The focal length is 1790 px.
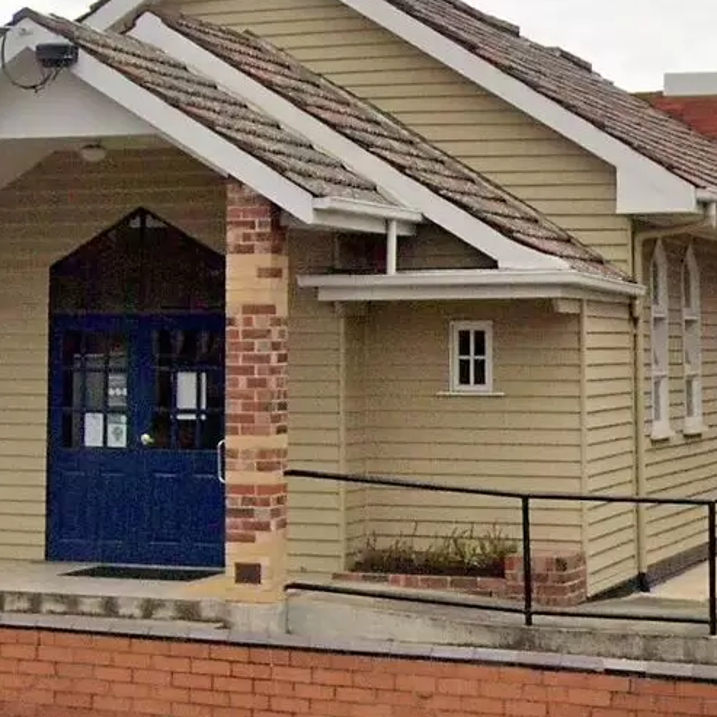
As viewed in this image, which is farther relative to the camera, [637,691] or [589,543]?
[589,543]

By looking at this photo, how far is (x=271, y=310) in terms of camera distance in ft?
37.6

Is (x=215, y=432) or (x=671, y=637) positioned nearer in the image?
(x=671, y=637)

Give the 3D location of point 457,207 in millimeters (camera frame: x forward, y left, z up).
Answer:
(12817, -710, 1085)

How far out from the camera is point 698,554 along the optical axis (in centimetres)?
1624

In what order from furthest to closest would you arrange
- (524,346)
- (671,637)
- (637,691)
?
(524,346) → (671,637) → (637,691)

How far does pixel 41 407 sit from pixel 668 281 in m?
5.59

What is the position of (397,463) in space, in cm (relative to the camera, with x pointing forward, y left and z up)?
(1376, -30, -80)

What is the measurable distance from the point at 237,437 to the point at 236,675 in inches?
89.8

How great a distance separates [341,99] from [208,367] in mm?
2454

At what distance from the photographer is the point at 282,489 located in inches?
451

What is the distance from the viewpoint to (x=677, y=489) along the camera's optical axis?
15.9m

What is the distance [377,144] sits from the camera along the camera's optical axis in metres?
13.3

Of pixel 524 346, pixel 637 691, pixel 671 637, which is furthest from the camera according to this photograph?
pixel 524 346

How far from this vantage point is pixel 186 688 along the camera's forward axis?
31.3ft

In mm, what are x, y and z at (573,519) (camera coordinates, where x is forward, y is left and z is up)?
(13234, -1587, -1189)

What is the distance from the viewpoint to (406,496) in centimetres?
1377

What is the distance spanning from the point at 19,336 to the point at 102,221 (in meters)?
1.18

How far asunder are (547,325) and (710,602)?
2835 millimetres

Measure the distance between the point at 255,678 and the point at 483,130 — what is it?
651 cm

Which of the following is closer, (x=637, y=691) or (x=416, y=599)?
(x=637, y=691)

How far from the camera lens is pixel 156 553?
46.0 ft

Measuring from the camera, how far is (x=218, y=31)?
47.9ft
